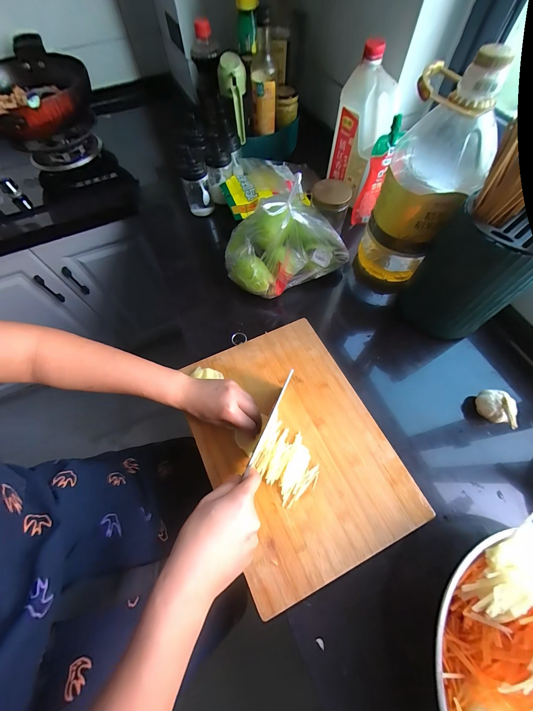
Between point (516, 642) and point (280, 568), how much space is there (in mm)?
256

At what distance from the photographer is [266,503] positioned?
0.388m

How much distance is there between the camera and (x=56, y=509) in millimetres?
302

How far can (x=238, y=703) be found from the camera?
1.330 m

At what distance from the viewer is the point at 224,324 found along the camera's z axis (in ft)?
3.855

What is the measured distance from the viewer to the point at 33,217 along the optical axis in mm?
687

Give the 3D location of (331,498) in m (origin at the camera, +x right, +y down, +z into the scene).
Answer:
(0.095, 0.208, 0.391)

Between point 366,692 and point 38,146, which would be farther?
point 38,146

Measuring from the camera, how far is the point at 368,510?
0.383 m

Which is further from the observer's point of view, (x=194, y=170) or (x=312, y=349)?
(x=194, y=170)

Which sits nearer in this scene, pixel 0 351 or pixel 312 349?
pixel 0 351

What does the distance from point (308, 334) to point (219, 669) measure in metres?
1.969

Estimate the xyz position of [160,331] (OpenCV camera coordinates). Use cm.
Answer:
(-45.0, -10.1, 113.8)

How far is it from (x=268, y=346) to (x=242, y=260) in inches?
6.94

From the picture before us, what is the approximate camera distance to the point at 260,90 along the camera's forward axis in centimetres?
63.7

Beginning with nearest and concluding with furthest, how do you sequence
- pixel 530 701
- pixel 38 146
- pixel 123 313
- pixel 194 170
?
pixel 530 701 < pixel 194 170 < pixel 38 146 < pixel 123 313

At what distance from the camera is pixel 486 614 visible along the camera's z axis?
0.967ft

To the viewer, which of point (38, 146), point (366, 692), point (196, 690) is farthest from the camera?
point (196, 690)

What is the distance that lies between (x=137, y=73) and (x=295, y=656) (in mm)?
2657

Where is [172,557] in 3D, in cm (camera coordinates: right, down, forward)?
(-8.5, 18.3, 24.3)

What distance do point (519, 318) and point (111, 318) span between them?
1179 millimetres

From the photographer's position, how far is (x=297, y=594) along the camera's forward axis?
13.52 inches

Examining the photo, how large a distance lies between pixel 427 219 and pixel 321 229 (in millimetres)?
177
